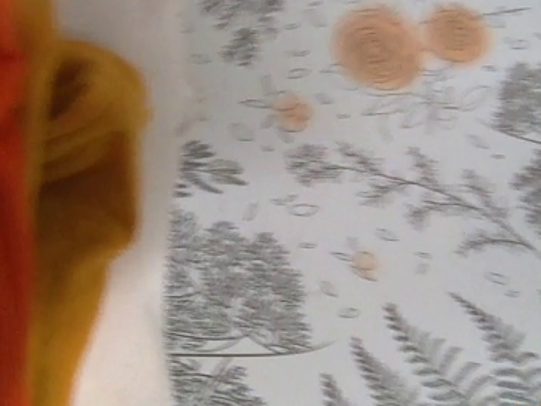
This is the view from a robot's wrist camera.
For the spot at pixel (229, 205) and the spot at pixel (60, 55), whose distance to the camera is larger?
The spot at pixel (229, 205).

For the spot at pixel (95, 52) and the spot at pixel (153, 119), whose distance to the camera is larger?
The spot at pixel (153, 119).

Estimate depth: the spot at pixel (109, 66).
15.0cm.

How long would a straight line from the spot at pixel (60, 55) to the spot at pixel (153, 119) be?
3.8cm.

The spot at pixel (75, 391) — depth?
15.5cm.

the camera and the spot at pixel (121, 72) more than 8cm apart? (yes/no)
Yes.

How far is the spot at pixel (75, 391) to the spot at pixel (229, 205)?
9.1cm.

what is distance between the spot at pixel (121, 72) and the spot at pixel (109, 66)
0.5cm.

